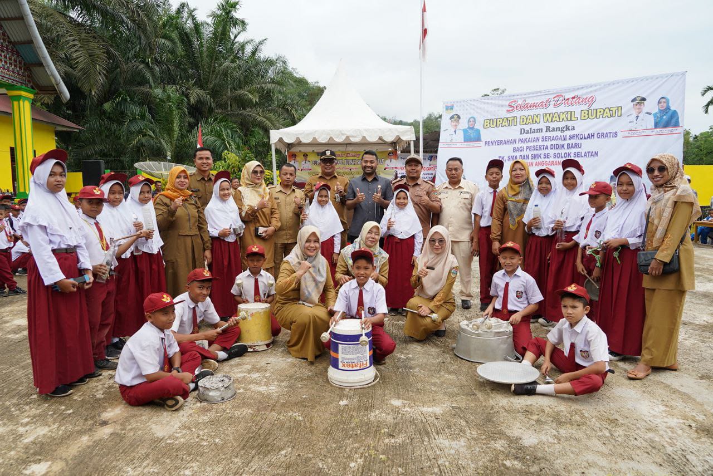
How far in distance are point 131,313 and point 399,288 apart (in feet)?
9.81

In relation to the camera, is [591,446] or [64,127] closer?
[591,446]

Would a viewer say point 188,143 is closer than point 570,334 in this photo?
No

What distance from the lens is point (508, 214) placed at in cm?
547

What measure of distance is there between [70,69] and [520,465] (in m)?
19.0

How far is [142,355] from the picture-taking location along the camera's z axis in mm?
3066

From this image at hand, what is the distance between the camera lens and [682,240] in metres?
3.62

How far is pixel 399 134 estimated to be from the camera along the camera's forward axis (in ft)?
29.2

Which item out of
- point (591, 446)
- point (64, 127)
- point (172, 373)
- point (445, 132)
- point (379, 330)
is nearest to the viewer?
point (591, 446)

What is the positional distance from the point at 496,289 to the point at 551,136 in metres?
5.51

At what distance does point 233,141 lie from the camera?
1842cm

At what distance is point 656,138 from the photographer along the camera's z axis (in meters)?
7.58

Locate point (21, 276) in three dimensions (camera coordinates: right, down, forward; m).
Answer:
(-6.57, 0.75, 8.64)

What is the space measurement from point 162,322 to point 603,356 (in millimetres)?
3276

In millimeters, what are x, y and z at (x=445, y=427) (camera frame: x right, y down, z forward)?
(581, 1242, 2883)

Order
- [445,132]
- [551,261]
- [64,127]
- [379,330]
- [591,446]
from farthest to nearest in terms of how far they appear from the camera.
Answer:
[64,127]
[445,132]
[551,261]
[379,330]
[591,446]

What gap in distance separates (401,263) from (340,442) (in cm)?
293

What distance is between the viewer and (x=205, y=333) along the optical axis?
3799 mm

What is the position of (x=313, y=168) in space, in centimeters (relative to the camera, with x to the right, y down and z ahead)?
(-96, -157, 994)

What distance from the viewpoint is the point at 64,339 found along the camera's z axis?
3365 millimetres

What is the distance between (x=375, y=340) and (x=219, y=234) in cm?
229

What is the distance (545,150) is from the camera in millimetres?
8797
